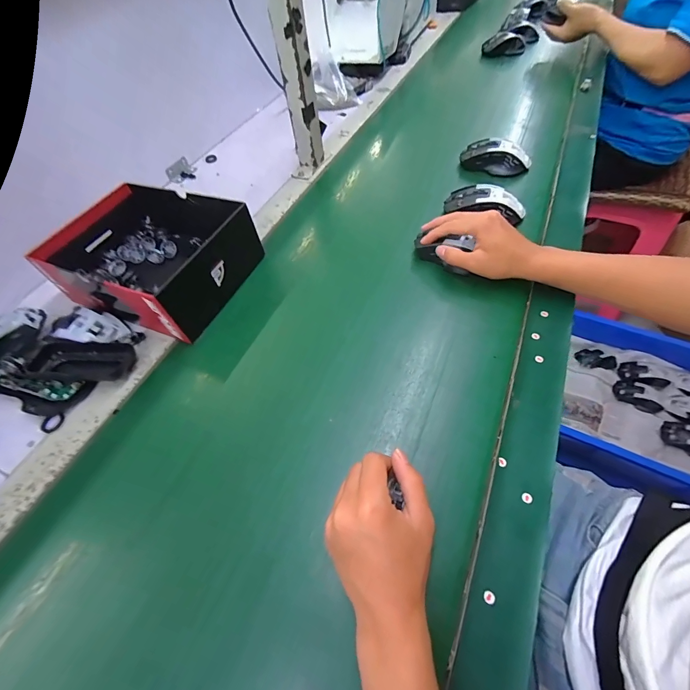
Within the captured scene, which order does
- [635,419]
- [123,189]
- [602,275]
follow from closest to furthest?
[602,275]
[123,189]
[635,419]

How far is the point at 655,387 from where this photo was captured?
887 millimetres

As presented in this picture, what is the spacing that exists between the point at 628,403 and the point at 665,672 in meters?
0.778

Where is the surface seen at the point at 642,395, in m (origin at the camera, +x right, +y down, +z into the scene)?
(0.761, 0.129, 0.876)

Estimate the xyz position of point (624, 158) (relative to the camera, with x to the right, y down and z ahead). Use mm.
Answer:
(710, -474, 872)

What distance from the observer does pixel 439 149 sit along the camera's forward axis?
41.65 inches

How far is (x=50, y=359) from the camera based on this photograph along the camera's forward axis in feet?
1.406

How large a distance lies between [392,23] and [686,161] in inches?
34.45

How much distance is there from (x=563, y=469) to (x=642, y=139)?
89.5 cm

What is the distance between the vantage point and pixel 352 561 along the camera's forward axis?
24.2cm

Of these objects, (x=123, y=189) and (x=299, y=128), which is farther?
(x=299, y=128)

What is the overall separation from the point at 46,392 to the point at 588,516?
2.185 ft

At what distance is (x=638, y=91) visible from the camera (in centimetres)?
79.5

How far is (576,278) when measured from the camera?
39.9 centimetres

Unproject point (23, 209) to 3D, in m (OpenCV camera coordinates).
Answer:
(-1.119, -0.470, 1.193)

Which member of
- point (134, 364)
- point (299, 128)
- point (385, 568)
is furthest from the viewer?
point (299, 128)

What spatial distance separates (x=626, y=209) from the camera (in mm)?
948

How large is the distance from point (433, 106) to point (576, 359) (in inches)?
33.14

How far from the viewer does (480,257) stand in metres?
0.427

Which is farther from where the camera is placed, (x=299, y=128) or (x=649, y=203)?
(x=649, y=203)

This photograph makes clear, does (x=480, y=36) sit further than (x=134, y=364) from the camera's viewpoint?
Yes

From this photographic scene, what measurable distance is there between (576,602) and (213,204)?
2.125ft

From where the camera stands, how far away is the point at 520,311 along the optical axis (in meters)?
0.443
